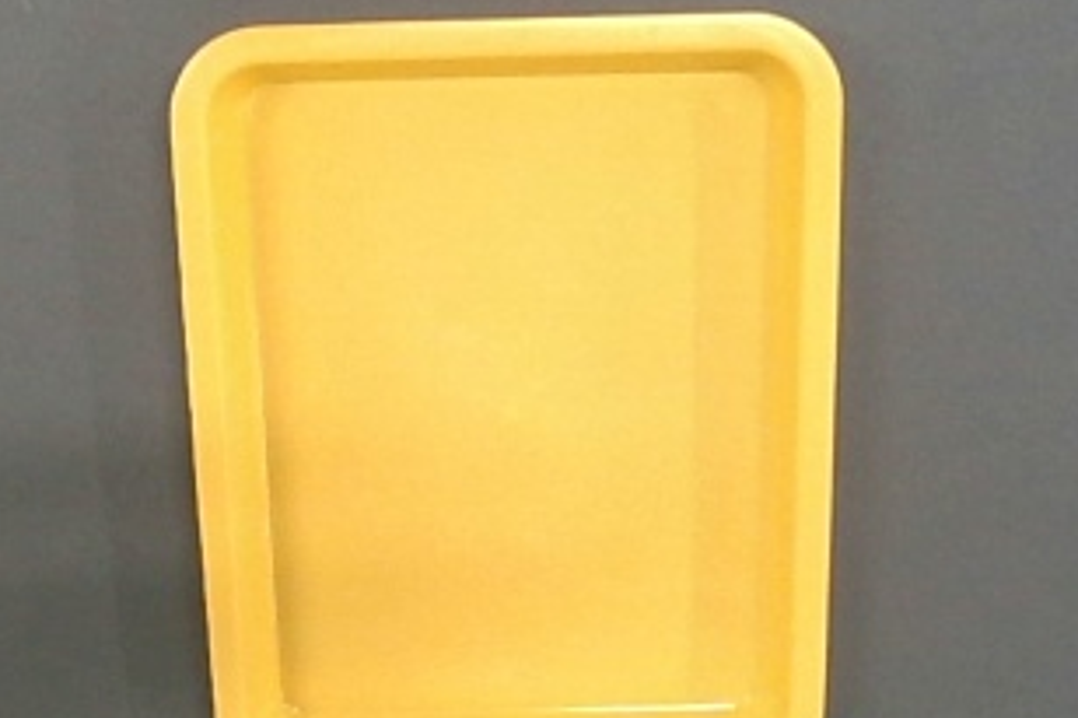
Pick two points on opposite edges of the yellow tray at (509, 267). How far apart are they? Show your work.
Real size ≈ 26.1 cm
Edge pixels: (194, 414), (831, 397)
Size in the image = sqrt((831 - 194)^2 + (414 - 397)^2) = 637 px
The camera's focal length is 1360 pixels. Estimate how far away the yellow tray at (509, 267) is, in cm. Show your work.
Distance = focal length * real size / size in the image = 1360 * 26.1 / 637 = 55.7 cm
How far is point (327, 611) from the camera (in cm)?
60.7
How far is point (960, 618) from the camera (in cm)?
59.9
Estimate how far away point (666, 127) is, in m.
0.555
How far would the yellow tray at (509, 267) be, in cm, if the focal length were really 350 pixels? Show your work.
Distance = focal length * real size / size in the image = 350 * 26.1 / 637 = 14.3 cm
